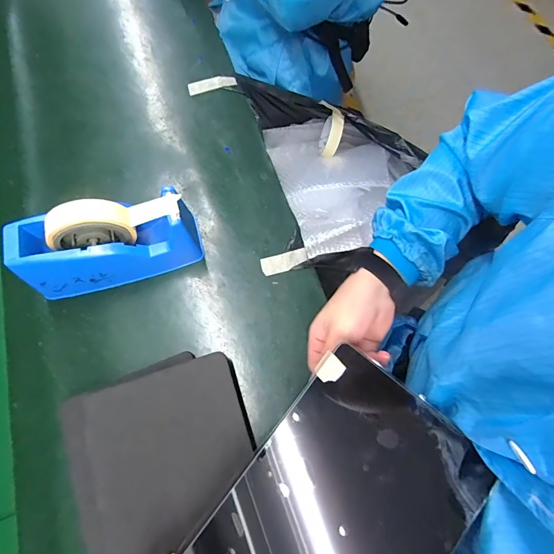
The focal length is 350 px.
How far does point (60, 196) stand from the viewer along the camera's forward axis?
1.545 ft

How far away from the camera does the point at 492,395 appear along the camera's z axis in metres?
0.280

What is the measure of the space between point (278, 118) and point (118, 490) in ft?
2.190

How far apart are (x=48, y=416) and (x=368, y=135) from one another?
2.191ft

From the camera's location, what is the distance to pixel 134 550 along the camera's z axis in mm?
319

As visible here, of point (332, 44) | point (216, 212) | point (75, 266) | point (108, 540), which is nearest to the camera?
point (108, 540)

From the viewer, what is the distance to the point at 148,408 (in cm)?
35.7

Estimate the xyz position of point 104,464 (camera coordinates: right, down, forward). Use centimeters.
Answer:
(-16.8, 18.1, 33.5)

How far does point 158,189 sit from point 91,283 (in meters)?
0.170

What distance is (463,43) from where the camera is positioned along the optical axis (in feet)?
4.575

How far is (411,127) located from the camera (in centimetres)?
139.5

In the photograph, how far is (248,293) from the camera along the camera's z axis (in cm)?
44.2

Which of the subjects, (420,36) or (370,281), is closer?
(370,281)

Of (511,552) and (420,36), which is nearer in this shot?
(511,552)

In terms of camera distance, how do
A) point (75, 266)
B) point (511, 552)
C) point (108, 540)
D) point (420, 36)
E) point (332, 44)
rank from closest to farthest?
point (511, 552) → point (108, 540) → point (75, 266) → point (332, 44) → point (420, 36)

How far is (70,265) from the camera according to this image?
0.369 m

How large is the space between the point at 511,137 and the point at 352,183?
10.65 inches

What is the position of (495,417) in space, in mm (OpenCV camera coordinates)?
(166, 107, 277)

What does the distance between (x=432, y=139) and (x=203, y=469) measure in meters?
1.472

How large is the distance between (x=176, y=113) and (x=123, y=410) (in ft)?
1.412

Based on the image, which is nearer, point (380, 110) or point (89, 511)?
point (89, 511)

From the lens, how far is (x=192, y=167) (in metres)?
0.499

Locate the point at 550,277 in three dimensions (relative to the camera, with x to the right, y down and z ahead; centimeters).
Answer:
(17.9, -0.1, 23.6)
